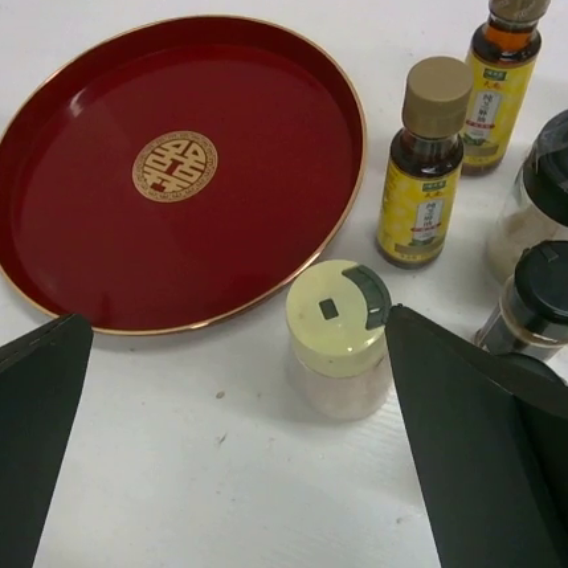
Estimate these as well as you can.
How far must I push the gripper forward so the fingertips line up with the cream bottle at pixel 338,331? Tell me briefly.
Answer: 4cm in the pointing direction.
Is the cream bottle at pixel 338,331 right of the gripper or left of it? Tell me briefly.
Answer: It's right for the cream bottle at pixel 338,331.
